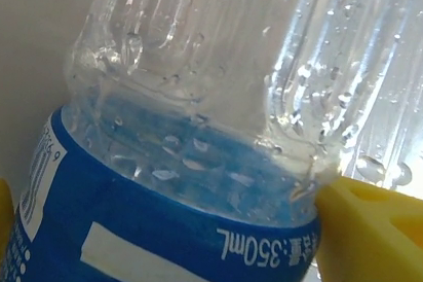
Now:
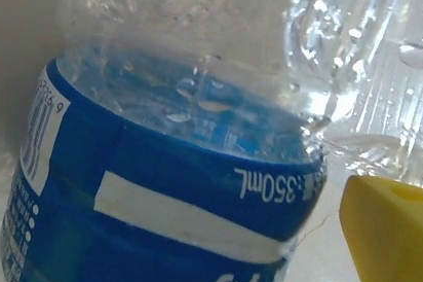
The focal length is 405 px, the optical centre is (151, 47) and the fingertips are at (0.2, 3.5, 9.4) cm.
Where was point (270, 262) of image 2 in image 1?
out of view
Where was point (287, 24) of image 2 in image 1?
[269, 89]
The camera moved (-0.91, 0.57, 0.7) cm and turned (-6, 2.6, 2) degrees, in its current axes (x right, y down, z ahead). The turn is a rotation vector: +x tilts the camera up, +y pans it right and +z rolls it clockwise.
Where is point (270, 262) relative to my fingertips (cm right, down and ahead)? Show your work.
Match in image 1: out of view, so can't triangulate
Estimated depth ~ 7.5 cm
Right of the camera = (x - centre x) * depth / focal length = (270 - 151) * 7.5 / 405 = 2.2 cm
Down from the camera = (y - centre y) * depth / focal length = (262 - 47) * 7.5 / 405 = 4.0 cm
Offset = (right, down, depth) - fingertips = (2.2, 4.0, 7.5) - (0.2, 3.5, 9.4) = (2.0, 0.5, -1.9) cm
Between the fingers? maybe
